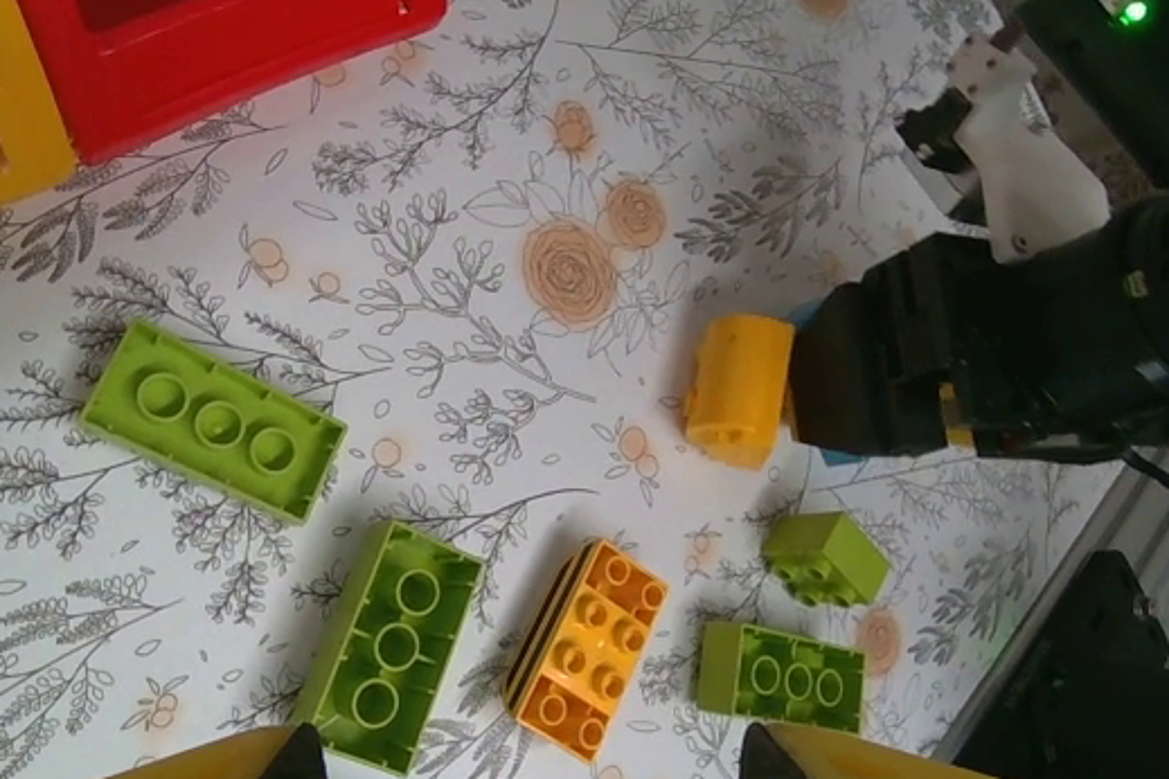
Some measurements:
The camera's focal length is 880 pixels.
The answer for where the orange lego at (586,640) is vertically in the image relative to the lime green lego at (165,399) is down.
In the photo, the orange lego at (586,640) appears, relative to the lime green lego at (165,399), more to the right.
